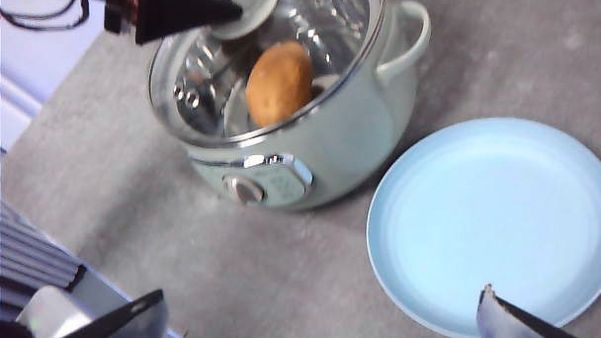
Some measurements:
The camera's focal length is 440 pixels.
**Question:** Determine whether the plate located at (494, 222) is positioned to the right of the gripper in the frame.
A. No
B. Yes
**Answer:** B.

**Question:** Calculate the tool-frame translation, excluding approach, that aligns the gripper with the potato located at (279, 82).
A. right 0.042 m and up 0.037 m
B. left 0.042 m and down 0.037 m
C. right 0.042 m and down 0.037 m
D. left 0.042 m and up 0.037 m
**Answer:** D.

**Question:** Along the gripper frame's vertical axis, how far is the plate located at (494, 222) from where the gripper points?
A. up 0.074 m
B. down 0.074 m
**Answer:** B.

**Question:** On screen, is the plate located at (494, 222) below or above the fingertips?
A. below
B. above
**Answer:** B.

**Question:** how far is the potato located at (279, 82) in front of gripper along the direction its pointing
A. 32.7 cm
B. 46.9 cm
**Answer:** A.

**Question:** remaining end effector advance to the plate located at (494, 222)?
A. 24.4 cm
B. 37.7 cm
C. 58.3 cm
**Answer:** A.

